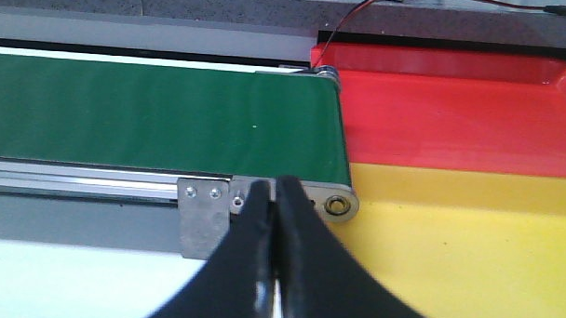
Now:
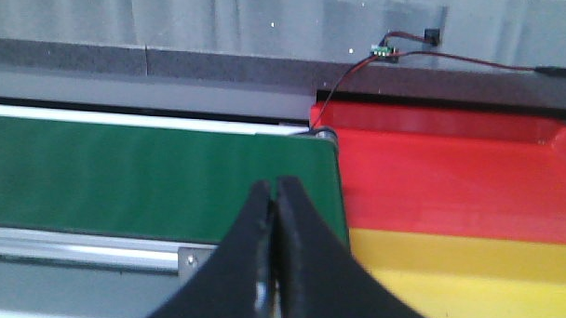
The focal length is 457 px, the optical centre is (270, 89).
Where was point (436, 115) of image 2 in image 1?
[439, 56]
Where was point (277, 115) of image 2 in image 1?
[277, 57]
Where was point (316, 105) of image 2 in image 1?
[317, 46]
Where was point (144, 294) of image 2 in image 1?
[145, 226]
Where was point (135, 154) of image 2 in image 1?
[132, 90]
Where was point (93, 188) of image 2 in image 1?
[90, 122]
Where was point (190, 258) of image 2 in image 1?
[189, 189]
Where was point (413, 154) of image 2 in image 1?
[415, 95]
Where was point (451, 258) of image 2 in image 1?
[451, 191]
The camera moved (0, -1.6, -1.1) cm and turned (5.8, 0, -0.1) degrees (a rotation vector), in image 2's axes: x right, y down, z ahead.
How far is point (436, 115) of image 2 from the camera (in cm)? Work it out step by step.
Match in image 1: (439, 56)
Lens distortion: small
With the camera's turn undone = (439, 56) rotated by (-5.8, 0, 0.1) degrees = (439, 103)
Disparity in y = 103 - 115 = -12 px
Pixels from centre = 103 - 89 = 14 px
Depth = (focal length × move down - pixels from centre × move ahead) / disparity = (457 × (-1.6) - 14 × (-1.1)) / (-12) = (-731.2 - (-15.4)) / (-12) = -715.8 / (-12) = 59.6 cm
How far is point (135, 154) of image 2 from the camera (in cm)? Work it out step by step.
Match in image 1: (132, 90)
Lens distortion: small
With the camera's turn undone = (132, 90) rotated by (-5.8, 0, 0.1) degrees = (131, 136)
Disparity in y = 136 - 154 = -18 px
Pixels from centre = 136 - 89 = 47 px
Depth = (focal length × move down - pixels from centre × move ahead) / disparity = (457 × (-1.6) - 47 × (-1.1)) / (-18) = (-731.2 - (-51.7)) / (-18) = -679.5 / (-18) = 37.8 cm
